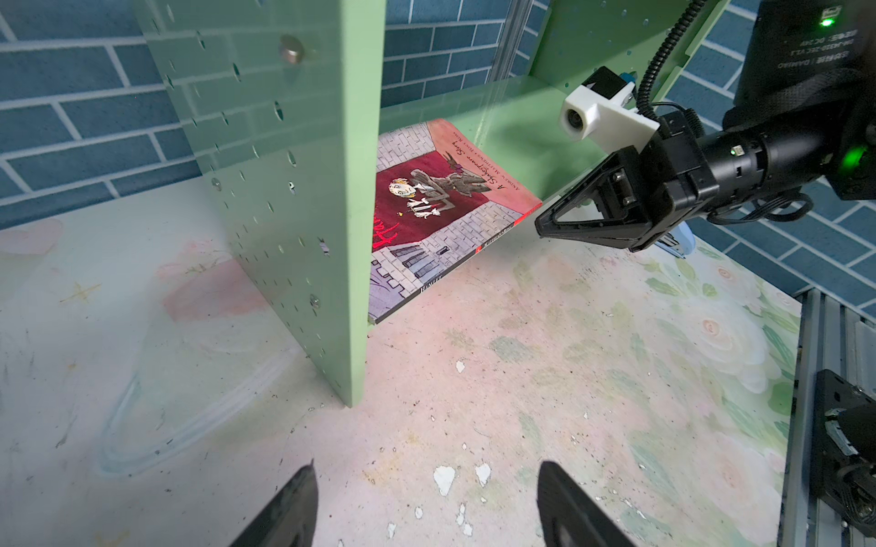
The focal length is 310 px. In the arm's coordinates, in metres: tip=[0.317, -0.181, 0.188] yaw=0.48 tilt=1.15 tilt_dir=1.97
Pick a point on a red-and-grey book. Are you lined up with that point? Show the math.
Red-and-grey book: at (440, 213)
Where the gripper would land if lowered straight down: (378, 529)
Offset right in the picture ≈ 0.021 m
Offset up in the picture ≈ 0.179 m
Picture right, in the arm's axes = (cos(yaw), sin(yaw)) = (cos(0.48), sin(0.48)) = (0.887, 0.462)
Picture up, in the arm's axes = (-sin(yaw), cos(yaw)) = (-0.462, 0.887)
Move = offset right × picture right + offset up × picture up = 0.021 × (0.887, 0.462) + 0.179 × (-0.462, 0.887) = (-0.064, 0.168) m
New position = tip + move = (0.317, -0.181) + (-0.064, 0.168) = (0.253, -0.013) m
Length of the move = √((-0.064)² + 0.168²) = 0.180 m
Lined up (within 0.02 m)? 0.180 ≥ 0.02, so no
